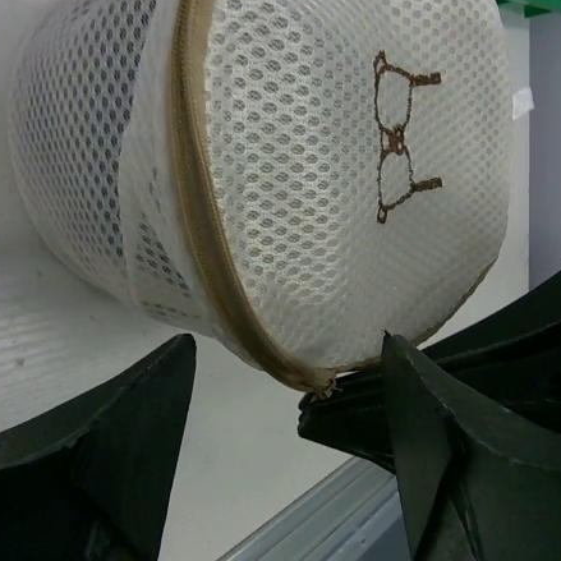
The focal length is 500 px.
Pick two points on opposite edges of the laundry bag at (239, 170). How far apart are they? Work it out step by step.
True size ≈ 20.4 cm
Opposite edges: (15, 170), (507, 170)
Size in the image = 507 - 15 = 492 px
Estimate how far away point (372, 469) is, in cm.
44.0
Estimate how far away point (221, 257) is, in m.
0.125
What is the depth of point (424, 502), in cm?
9.5
